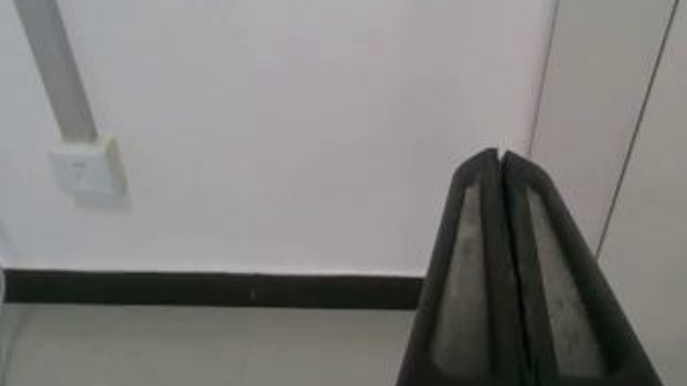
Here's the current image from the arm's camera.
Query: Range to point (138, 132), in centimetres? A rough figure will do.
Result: It's about 62 cm away.
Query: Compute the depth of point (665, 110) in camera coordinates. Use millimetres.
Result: Roughly 357 mm from the viewpoint.
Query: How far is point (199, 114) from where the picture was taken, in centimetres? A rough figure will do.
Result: Roughly 61 cm from the viewpoint.
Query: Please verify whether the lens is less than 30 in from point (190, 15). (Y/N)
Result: Y.
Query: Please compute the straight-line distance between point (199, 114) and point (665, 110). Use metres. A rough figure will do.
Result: Around 0.40 m, point to point.
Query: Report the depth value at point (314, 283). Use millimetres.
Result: Estimated at 711 mm.
